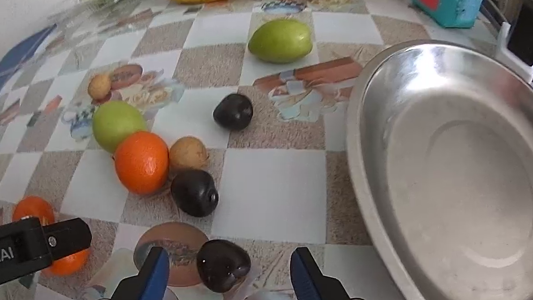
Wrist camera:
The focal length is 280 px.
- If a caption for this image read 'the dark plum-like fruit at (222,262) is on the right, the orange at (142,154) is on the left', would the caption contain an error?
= no
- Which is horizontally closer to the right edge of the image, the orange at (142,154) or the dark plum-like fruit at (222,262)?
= the dark plum-like fruit
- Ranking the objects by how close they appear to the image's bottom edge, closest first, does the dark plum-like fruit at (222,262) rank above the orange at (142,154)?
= yes
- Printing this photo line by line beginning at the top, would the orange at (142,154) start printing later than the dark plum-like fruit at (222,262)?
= no
